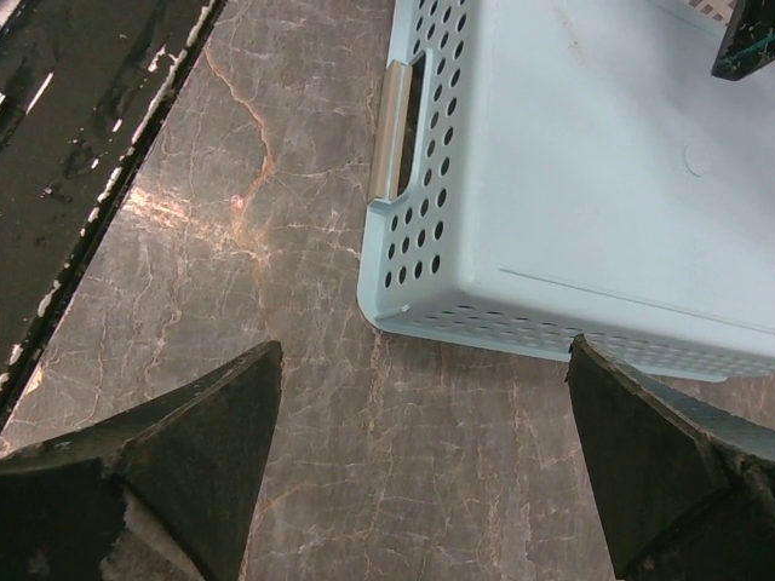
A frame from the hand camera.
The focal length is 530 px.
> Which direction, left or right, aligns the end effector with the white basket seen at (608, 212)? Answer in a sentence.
In the photo, the white basket seen at (608, 212) is found to the right of the gripper.
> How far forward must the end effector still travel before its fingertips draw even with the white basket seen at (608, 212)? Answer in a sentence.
The forward offset of the white basket seen at (608, 212) from the gripper's fingertips along the approach axis is 9.8 centimeters.
